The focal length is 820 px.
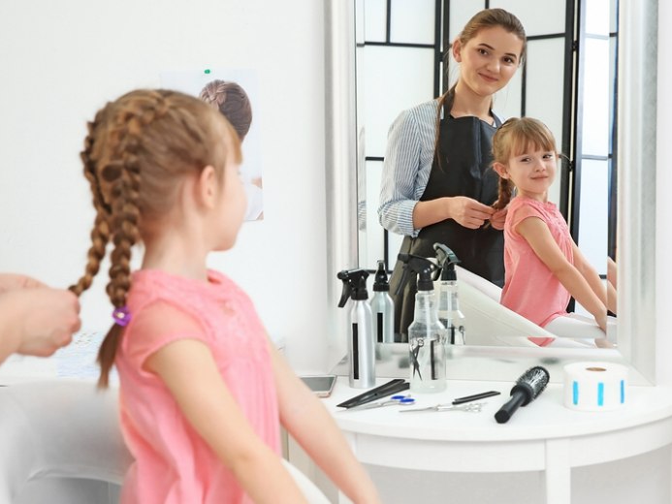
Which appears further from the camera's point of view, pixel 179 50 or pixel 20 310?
pixel 179 50

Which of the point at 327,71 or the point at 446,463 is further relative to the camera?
the point at 327,71

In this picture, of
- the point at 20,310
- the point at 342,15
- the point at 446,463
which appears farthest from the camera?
the point at 342,15

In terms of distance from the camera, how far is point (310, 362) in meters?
1.80

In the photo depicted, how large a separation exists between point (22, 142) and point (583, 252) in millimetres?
1247

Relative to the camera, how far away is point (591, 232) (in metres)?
1.59

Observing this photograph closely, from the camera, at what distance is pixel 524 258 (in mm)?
1633

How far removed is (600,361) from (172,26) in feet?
3.71

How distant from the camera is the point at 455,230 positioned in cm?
166

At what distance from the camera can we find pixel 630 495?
1.72m

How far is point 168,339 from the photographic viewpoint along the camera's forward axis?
808 mm

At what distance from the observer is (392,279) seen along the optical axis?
1.69 metres

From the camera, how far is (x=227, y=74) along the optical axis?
175 centimetres

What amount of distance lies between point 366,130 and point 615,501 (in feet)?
3.09

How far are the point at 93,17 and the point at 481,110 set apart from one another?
2.86 feet

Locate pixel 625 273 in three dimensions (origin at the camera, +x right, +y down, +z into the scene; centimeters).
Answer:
(56, 4, 158)

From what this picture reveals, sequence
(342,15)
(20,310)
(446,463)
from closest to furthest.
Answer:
(20,310)
(446,463)
(342,15)

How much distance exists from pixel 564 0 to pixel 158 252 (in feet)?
3.45

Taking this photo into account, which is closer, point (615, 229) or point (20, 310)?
point (20, 310)

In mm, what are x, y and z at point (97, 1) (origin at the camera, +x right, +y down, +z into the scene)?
(-522, -549, 1788)

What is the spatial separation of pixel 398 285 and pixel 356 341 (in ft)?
0.55

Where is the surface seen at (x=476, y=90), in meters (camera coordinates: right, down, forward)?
(0.28, -0.32, 1.62)

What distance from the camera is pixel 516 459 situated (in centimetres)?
137
